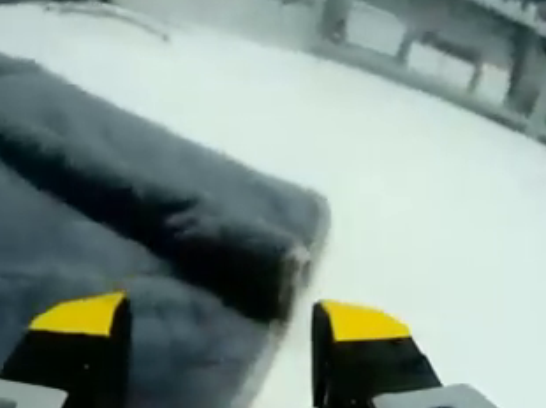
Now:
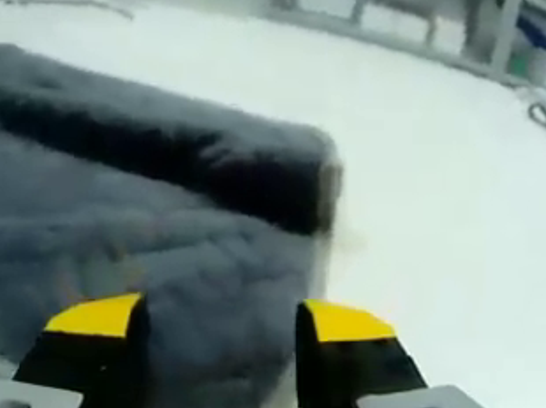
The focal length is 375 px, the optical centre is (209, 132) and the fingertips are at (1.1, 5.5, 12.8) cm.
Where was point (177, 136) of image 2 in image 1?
[146, 198]
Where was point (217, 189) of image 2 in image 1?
[179, 258]
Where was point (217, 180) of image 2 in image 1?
[179, 250]
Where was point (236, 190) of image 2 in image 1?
[197, 263]
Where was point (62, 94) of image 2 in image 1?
[56, 130]
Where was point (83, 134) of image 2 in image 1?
[61, 180]
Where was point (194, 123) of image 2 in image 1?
[167, 186]
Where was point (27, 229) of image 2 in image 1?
out of view
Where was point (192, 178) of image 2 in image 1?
[158, 242]
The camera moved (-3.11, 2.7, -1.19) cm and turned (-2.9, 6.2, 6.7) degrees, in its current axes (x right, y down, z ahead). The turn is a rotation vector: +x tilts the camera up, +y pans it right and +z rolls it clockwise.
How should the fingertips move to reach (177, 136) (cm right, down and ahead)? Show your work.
In image 1: (146, 198)
Lens distortion: small
Corrected for the turn = (146, 198) rotated by (2.9, -6.2, -6.7) degrees = (111, 189)
Disparity in x = 111 - 177 = -66 px
Pixels from centre = 111 - 209 = -98 px
Depth = (focal length * move right - pixels from centre * move ahead) / disparity = (375 * (-3.11) - (-98) * (-1.19)) / (-66) = (-1166.25 - 116.62) / (-66) = -1282.87 / (-66) = 19.4 cm
Right of the camera = (x - centre x) * depth / focal length = (177 - 209) * 19.4 / 375 = -1.7 cm
Down from the camera = (y - centre y) * depth / focal length = (136 - 132) * 19.4 / 375 = 0.2 cm
Offset = (right, down, depth) - fingertips = (-1.7, 0.2, 19.4) - (1.1, 5.5, 12.8) = (-2.8, -5.3, 6.6) cm
If I closed now, would that point be between the fingertips? no
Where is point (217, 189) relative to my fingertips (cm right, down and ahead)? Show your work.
In image 1: (179, 258)
Lens distortion: small
Corrected for the turn = (179, 258) rotated by (2.9, -6.2, -6.7) degrees = (152, 244)
Disparity in x = 152 - 217 = -65 px
Pixels from centre = 152 - 209 = -57 px
Depth = (focal length * move right - pixels from centre * move ahead) / disparity = (375 * (-3.11) - (-57) * (-1.19)) / (-65) = (-1166.25 - 67.83) / (-65) = -1234.08 / (-65) = 19.0 cm
Right of the camera = (x - centre x) * depth / focal length = (217 - 209) * 19.0 / 375 = 0.4 cm
Down from the camera = (y - centre y) * depth / focal length = (189 - 132) * 19.0 / 375 = 2.9 cm
Offset = (right, down, depth) - fingertips = (0.4, 2.9, 19.0) - (1.1, 5.5, 12.8) = (-0.7, -2.6, 6.2) cm
If I closed now, would that point be between the fingertips? no
